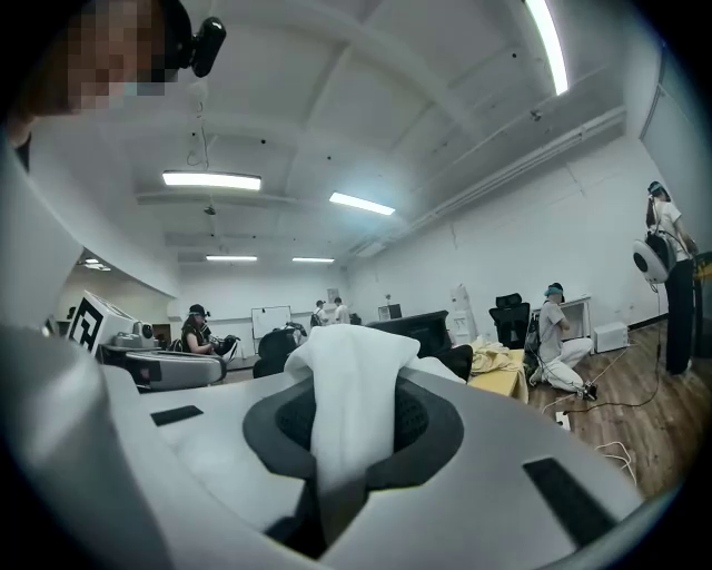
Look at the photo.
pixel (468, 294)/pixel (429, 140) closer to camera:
Pixel (429, 140)
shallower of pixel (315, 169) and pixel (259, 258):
Pixel (315, 169)
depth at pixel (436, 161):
2.79 metres
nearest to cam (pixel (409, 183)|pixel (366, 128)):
Pixel (366, 128)
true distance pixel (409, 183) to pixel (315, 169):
2.07 metres
